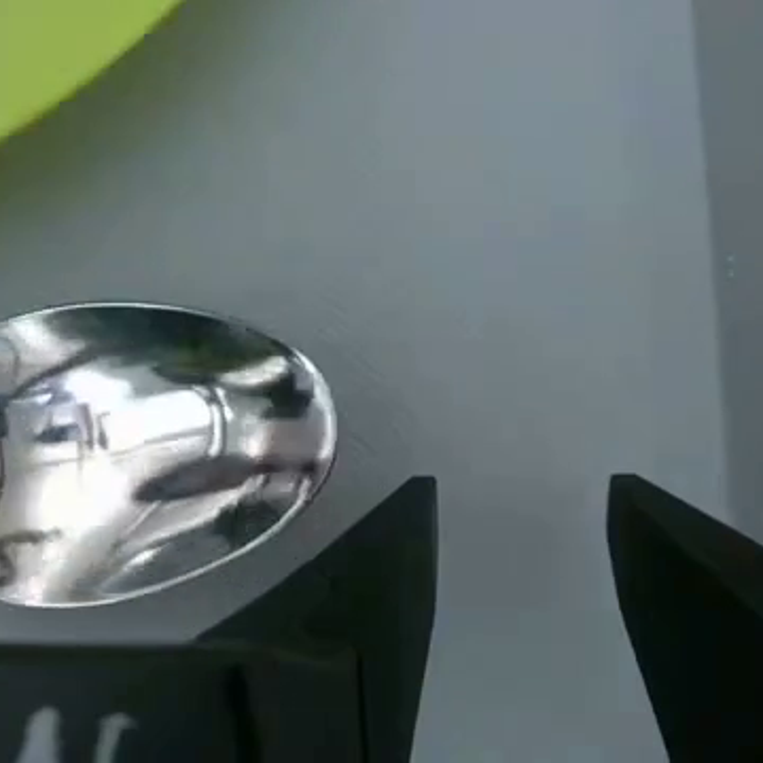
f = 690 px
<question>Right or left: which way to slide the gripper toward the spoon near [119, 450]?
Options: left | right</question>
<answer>left</answer>
